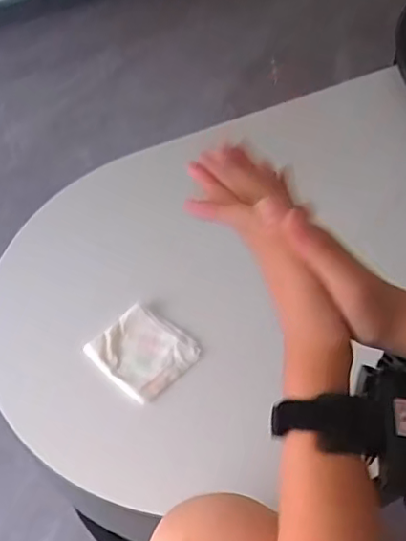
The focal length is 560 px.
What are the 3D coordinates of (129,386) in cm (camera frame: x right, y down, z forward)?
(-8.0, 12.8, 60.3)

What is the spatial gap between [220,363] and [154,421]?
100mm

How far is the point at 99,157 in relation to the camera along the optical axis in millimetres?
1549

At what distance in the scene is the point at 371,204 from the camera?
798 mm

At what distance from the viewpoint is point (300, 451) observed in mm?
338

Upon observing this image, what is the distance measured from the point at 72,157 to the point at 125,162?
709mm

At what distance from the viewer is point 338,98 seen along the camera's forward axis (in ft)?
3.13

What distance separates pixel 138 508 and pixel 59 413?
0.454 ft

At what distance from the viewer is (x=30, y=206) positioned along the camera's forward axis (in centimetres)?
143.3

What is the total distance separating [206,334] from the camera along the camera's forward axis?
2.094 ft

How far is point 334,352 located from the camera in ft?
1.12

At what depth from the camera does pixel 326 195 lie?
0.79 meters

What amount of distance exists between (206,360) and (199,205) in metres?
0.29

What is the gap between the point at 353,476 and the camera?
0.33 m

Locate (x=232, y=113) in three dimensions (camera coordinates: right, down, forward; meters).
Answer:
(0.119, -0.626, 2.288)

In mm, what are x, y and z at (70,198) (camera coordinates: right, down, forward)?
(-202, -107, 854)
